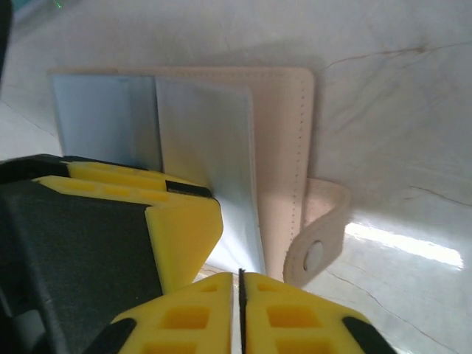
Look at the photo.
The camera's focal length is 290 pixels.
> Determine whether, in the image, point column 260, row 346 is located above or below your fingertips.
Below
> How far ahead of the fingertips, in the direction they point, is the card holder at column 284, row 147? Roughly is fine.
4 centimeters
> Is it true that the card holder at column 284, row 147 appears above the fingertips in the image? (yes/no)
Yes
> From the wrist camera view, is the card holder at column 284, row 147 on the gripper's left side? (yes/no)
No
